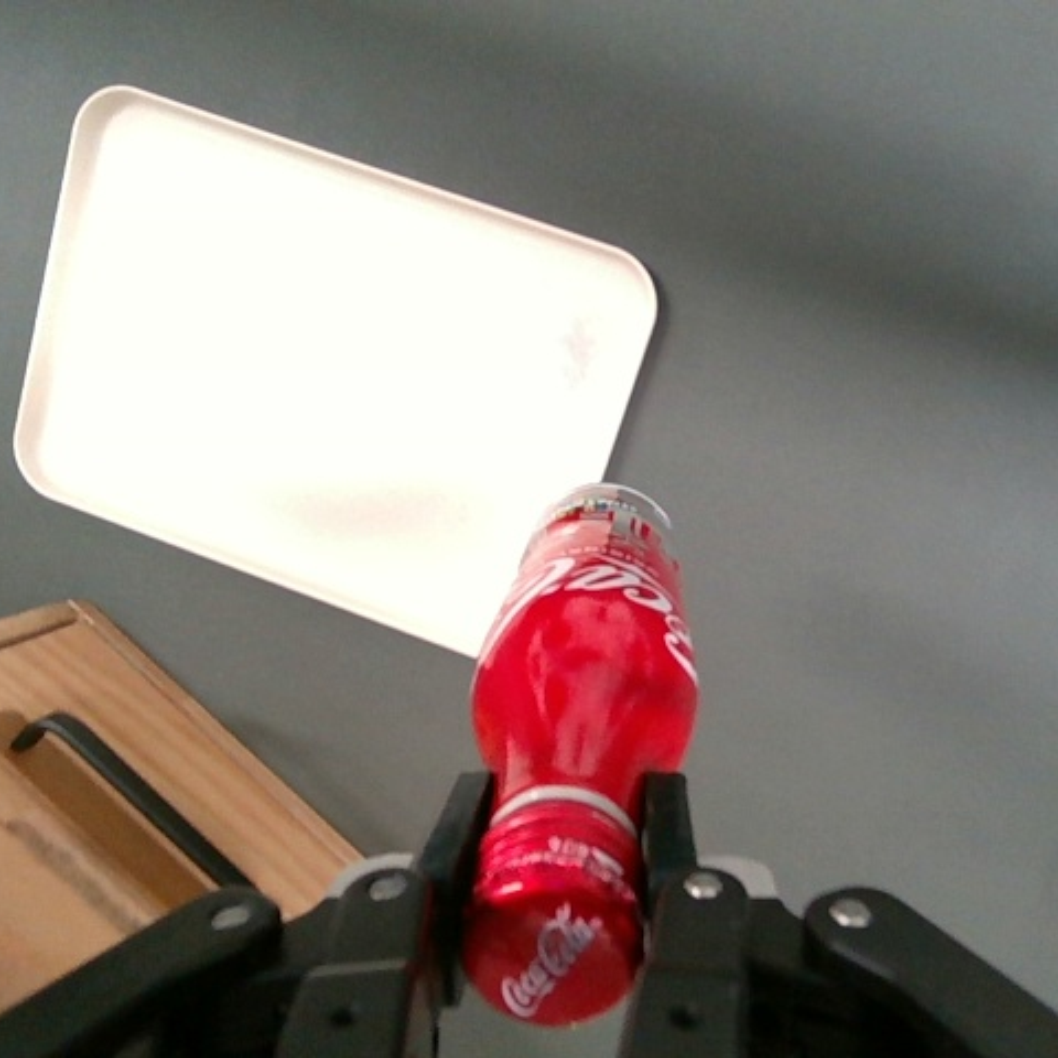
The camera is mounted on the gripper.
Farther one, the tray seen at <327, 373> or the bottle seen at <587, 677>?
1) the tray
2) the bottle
1

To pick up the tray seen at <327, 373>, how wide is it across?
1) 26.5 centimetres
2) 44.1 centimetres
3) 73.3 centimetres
1

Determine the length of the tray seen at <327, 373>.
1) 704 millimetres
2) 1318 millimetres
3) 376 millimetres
3

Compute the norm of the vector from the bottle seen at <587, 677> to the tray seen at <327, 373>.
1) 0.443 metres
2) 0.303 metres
1

